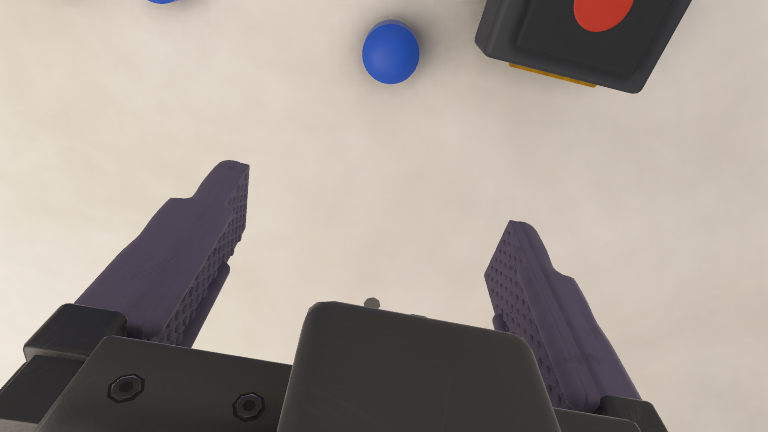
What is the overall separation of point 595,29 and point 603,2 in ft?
0.056

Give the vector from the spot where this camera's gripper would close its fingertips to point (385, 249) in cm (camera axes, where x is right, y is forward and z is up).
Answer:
(0.5, 35.6, -3.8)

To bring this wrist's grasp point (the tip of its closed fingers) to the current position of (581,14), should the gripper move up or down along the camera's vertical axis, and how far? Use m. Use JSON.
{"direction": "up", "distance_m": 0.142}

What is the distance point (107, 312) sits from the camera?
3.18 inches

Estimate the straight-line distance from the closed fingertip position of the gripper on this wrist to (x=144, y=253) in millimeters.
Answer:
80

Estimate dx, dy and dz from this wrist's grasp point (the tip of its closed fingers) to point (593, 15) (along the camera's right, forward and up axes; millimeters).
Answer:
(147, 131, 141)

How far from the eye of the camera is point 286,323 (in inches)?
23.08

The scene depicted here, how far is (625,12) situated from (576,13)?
3.3 cm

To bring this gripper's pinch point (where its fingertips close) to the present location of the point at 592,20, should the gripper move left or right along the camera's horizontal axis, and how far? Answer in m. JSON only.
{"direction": "right", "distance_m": 0.148}

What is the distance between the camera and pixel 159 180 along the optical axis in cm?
47.0

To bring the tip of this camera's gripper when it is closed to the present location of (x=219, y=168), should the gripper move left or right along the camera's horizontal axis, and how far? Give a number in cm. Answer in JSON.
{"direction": "left", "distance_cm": 5.1}

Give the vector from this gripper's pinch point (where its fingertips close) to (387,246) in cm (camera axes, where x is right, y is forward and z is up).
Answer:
(0.7, 35.3, -3.4)

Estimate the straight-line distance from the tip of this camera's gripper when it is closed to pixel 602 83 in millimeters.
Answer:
260

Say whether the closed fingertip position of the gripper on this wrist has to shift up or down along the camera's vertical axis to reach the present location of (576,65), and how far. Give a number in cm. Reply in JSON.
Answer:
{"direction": "up", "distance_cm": 11.6}

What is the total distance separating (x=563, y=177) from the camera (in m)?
0.456

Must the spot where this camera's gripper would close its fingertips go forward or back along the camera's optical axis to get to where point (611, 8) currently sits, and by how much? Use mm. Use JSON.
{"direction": "forward", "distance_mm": 129}

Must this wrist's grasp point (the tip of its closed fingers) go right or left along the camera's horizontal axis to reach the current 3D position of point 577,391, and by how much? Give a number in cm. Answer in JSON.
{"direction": "right", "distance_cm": 4.7}

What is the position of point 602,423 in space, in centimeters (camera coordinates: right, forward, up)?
(3.9, 7.6, -3.7)

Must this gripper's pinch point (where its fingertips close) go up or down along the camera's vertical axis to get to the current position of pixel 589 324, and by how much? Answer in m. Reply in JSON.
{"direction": "down", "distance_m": 0.027}

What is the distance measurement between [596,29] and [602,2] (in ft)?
0.056
